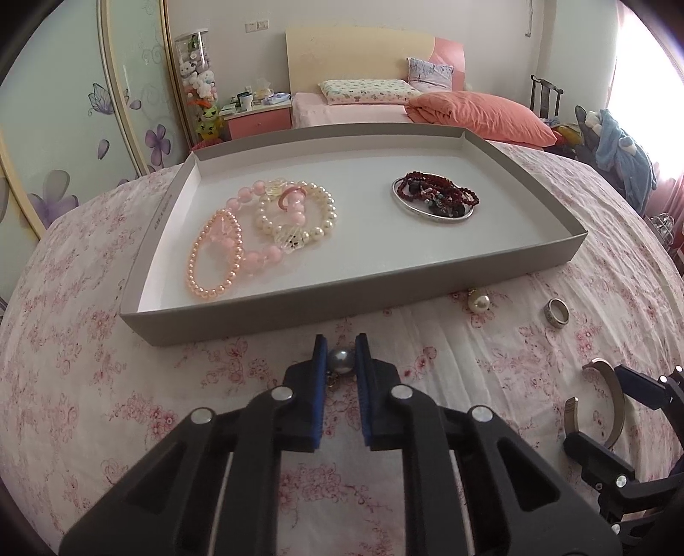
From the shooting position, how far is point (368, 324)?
13.9 cm

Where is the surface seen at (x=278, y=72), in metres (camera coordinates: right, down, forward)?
(-0.474, -1.578, 1.507)

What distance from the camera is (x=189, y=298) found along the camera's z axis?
0.147m

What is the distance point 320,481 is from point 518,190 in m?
0.289

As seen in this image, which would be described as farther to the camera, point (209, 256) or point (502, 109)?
point (502, 109)

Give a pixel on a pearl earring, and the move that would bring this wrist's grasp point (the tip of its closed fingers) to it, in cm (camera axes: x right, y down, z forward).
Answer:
[341, 360], offset (0.0, 0.3, -1.2)

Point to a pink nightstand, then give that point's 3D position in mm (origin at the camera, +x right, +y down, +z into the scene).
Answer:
(257, 120), at (-572, -1082, 1491)

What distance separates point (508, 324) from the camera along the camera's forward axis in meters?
0.135

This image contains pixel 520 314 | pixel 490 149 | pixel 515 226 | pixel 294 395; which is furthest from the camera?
pixel 490 149

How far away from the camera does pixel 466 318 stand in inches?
5.47

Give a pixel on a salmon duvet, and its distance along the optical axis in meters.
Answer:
[479, 116], 0.867 meters

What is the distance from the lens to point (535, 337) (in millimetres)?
128

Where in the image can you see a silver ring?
(558, 312)

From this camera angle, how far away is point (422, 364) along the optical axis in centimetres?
12.4

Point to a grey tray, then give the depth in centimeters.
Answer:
[342,295], 12.0 centimeters

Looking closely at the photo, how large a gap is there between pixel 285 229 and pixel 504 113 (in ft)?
4.290

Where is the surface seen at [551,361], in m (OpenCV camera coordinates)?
(0.128, 0.050, 0.116)

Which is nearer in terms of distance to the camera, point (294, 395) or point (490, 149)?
point (294, 395)

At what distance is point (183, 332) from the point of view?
11.7cm

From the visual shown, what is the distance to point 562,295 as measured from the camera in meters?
0.147

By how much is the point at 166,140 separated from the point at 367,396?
198.8 cm

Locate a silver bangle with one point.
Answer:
(436, 199)

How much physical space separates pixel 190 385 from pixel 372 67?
2.237 m
